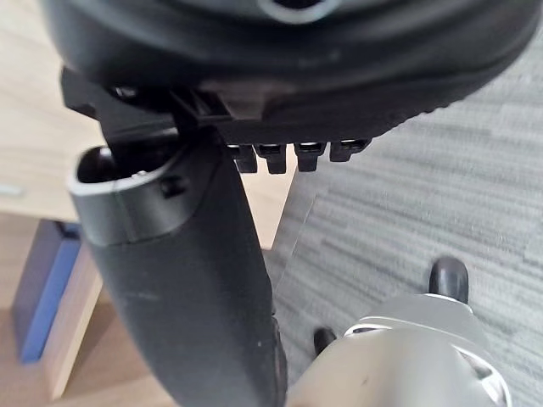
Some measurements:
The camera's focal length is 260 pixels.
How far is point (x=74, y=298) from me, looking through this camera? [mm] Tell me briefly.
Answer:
It's roughly 559 millimetres from the lens.
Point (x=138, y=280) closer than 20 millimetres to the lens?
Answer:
No.
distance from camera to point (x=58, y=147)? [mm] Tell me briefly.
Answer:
That's 386 millimetres.
